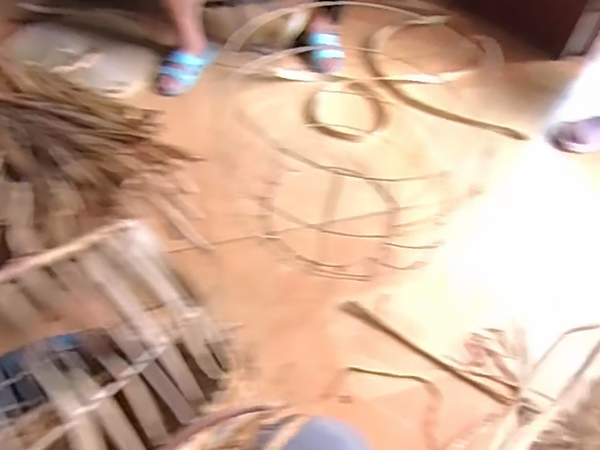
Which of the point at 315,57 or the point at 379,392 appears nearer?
the point at 379,392

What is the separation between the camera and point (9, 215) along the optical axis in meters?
0.84

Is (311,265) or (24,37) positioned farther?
(24,37)

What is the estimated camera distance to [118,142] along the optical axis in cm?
91.2

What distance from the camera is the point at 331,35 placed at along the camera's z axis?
57.56 inches

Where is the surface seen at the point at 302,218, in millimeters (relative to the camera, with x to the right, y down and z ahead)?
(6, -15, 1227)

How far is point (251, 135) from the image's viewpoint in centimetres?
126.4

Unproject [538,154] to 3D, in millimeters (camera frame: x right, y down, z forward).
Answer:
(677, -201, 1413)

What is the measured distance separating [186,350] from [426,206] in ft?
2.60

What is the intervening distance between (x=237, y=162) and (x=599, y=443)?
36.19 inches

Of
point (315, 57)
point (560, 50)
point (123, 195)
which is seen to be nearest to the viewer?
point (123, 195)

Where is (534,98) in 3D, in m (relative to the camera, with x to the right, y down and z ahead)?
(0.727, -0.392, 1.544)

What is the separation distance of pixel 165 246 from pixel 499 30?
1326 millimetres

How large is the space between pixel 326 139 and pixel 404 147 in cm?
20.1

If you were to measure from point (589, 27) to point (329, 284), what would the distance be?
121.4cm

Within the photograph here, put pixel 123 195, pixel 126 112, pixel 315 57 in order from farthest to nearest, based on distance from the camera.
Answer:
pixel 315 57
pixel 126 112
pixel 123 195

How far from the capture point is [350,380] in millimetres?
940

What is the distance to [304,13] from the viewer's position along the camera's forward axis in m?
1.31

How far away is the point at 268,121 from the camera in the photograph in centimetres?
130.6

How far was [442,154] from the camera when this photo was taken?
1.16m

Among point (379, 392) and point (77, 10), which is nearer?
point (379, 392)

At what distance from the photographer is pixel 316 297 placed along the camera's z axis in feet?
3.33

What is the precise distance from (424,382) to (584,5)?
128.1cm
